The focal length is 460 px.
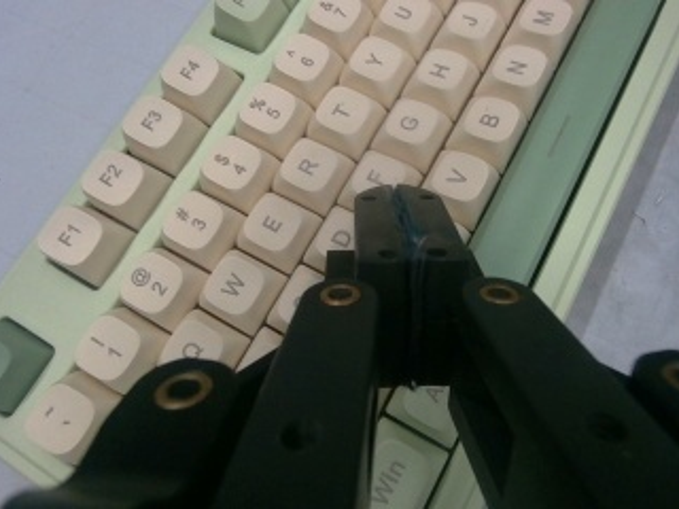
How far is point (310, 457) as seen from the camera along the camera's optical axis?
49 mm

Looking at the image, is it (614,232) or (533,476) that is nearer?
(533,476)

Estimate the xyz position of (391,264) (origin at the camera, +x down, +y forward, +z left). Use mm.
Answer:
(2, 81, -9)

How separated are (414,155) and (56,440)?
11.2 cm

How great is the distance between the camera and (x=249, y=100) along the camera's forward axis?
5.17 inches

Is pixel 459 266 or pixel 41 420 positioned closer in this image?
pixel 459 266

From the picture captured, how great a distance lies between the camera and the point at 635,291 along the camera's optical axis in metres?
0.127

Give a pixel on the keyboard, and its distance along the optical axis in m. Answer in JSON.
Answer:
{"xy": [238, 160], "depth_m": 0.127}

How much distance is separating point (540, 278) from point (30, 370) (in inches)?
5.21

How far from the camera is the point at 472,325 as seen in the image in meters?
0.072

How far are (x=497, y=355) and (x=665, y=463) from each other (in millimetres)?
22

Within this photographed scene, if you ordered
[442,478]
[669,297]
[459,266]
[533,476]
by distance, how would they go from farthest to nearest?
[669,297] → [442,478] → [459,266] → [533,476]

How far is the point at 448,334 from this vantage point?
0.084 meters

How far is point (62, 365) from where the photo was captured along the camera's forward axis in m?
0.125

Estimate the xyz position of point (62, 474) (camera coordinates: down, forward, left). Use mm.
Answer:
(54, 117, 68)

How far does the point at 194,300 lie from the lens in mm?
123

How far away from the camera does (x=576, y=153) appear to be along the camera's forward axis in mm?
114

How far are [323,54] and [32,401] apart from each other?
0.121m
